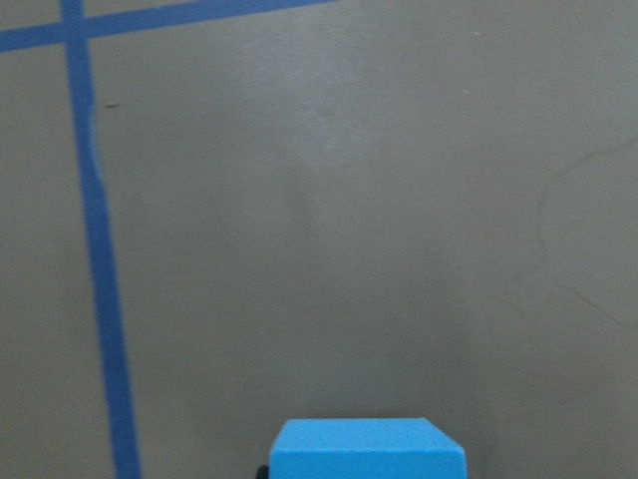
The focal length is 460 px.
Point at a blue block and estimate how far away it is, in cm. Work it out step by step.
Pixel: (311, 448)
Opposite edges: (272, 448), (462, 448)
Size in pixels = 462 - 272 = 190 px
True size ~ 5.2 cm
Distance = focal length * true size / size in pixels = 460 * 5.2 / 190 = 12.6 cm
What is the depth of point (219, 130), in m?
0.19
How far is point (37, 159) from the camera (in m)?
0.19
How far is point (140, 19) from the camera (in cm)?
20.0
